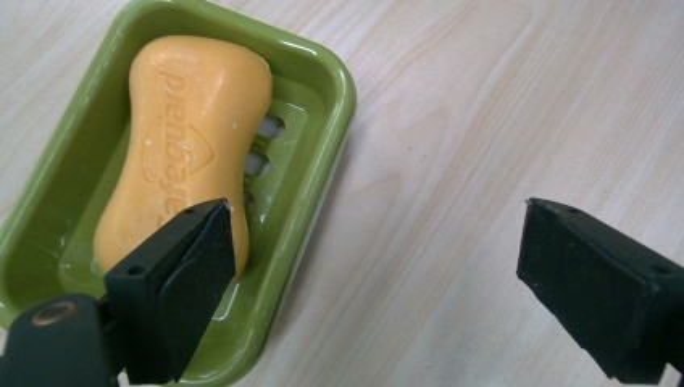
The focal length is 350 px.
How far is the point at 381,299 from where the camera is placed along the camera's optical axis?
0.154 meters

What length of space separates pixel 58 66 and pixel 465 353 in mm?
223

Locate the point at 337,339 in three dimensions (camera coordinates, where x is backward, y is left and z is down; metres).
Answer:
(-0.150, 0.002, 0.062)

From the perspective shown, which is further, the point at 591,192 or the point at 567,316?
the point at 591,192

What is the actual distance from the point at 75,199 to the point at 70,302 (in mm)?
82

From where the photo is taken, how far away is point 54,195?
118mm

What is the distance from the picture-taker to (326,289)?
5.99 inches

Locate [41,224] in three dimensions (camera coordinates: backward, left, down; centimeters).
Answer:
(-11.6, 10.1, 1.0)

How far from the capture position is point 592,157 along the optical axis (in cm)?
17.2

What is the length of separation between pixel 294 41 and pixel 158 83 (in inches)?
1.95

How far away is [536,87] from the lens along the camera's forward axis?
6.86 inches

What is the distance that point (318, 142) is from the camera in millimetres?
127

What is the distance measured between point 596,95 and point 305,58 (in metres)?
0.150

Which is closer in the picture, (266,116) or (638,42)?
(266,116)

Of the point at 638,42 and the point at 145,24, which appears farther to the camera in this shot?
the point at 638,42

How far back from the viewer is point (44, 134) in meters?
0.151

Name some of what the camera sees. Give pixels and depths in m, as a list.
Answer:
- orange soap bar [186, 137]: 0.114 m
- green soap dish [323, 73]: 0.132 m

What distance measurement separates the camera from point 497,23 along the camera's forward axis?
177mm
